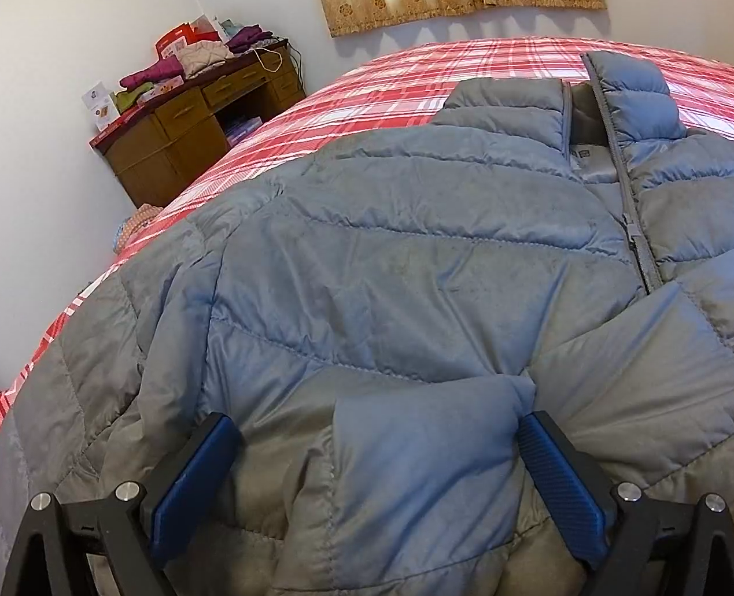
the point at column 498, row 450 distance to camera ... 8 cm.
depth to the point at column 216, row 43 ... 145 cm.
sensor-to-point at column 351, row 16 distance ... 151 cm.
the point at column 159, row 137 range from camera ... 119 cm.
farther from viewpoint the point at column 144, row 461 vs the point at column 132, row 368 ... The point at column 132, row 368.
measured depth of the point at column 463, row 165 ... 17 cm.
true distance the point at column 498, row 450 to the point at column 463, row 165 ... 14 cm.
